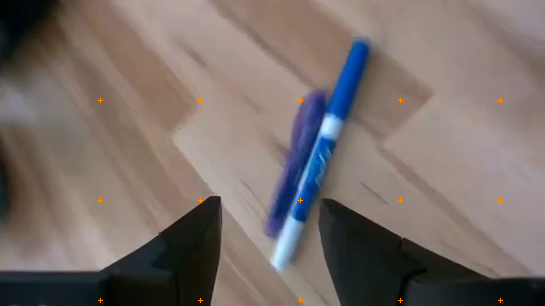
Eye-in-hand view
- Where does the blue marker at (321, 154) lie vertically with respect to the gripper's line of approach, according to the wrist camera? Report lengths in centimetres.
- up: 0.1 centimeters
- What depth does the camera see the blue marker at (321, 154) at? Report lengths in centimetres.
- 17.1 centimeters
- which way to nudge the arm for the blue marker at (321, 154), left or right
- right
